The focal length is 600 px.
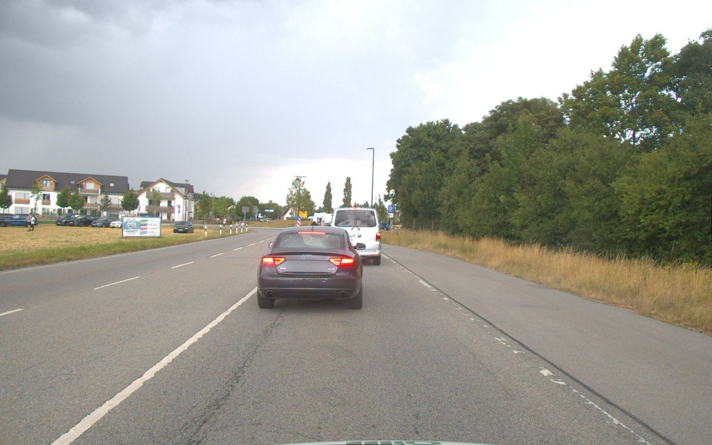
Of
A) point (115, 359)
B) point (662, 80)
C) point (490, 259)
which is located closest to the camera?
point (115, 359)

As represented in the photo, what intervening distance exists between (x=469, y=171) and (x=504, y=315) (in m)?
39.0

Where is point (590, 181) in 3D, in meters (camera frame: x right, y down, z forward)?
(9.62, -1.51, 25.24)

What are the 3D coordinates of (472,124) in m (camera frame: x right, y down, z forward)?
(10.52, -8.50, 56.85)

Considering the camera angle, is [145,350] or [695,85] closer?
[145,350]

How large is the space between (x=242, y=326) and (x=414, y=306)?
3.50m

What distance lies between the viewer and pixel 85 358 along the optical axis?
21.6 ft

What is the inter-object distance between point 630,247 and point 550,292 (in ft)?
36.6

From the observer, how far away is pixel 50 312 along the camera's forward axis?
9833 millimetres

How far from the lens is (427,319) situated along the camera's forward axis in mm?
9534

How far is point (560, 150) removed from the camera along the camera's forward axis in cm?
3185

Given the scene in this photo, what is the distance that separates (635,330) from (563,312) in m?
1.81

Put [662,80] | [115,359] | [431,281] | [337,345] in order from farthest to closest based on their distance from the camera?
1. [662,80]
2. [431,281]
3. [337,345]
4. [115,359]

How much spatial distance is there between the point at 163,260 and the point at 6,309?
12854 mm

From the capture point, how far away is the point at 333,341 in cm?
773

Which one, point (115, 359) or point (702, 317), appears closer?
point (115, 359)

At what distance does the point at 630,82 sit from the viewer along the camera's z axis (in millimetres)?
36576

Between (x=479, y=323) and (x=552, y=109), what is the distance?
48.5 metres

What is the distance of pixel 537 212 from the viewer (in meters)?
30.8

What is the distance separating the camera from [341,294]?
31.8 feet

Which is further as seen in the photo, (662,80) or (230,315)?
(662,80)

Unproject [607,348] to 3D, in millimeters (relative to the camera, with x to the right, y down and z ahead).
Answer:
(3180, 1593, 7737)

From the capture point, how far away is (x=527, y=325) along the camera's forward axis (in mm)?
9183
